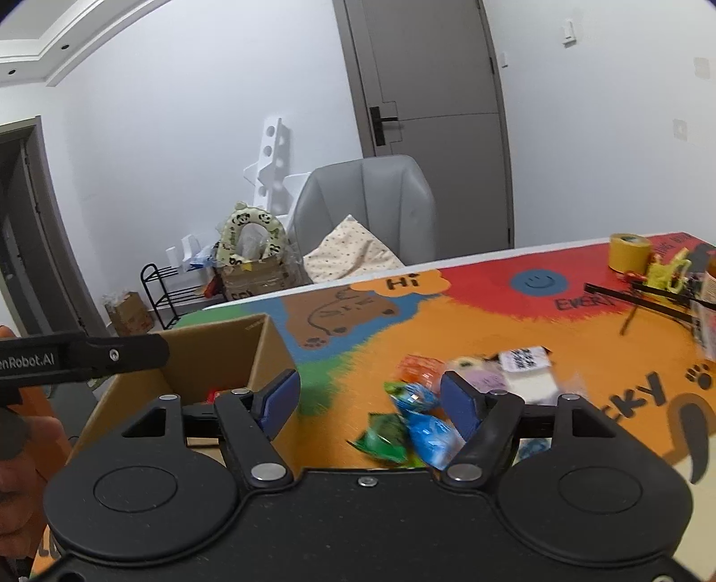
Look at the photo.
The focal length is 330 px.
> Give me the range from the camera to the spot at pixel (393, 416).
It's about 26.4 cm away.
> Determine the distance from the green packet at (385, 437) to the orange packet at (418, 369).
About 8.8 cm apart.
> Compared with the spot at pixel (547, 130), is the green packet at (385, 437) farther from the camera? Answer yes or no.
No
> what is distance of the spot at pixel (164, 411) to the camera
7.6 cm, roughly.
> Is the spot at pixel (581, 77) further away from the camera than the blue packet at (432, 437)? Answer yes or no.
Yes
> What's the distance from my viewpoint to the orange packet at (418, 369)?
Roughly 31.3 cm from the viewpoint.
